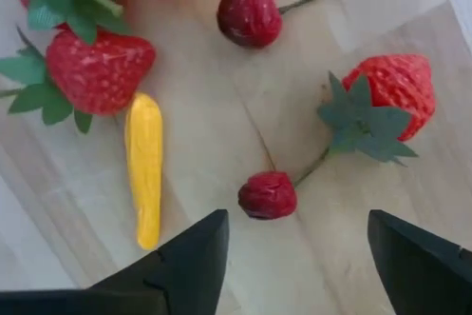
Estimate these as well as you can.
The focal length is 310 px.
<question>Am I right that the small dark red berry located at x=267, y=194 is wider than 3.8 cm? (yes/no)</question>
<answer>no</answer>
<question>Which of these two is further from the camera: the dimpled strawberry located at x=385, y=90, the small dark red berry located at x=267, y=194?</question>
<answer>small dark red berry</answer>
